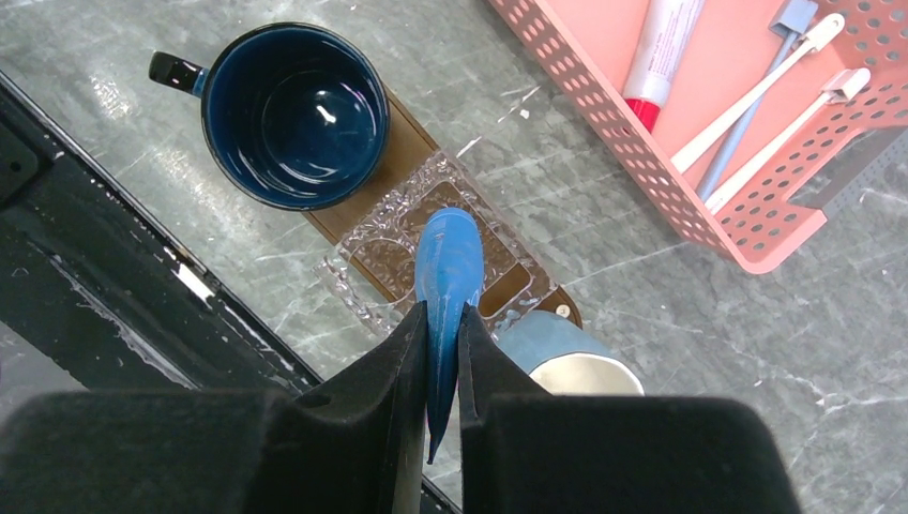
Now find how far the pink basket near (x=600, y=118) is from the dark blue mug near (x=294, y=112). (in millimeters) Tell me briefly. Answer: About 206 mm apart.
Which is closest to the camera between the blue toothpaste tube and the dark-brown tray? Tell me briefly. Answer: The blue toothpaste tube sits closer.
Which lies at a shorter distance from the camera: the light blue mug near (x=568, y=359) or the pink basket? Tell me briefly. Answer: The light blue mug is nearer.
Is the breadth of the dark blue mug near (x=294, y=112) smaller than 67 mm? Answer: nope
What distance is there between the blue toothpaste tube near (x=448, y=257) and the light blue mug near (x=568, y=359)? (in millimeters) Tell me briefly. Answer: Somewhere around 114 mm.
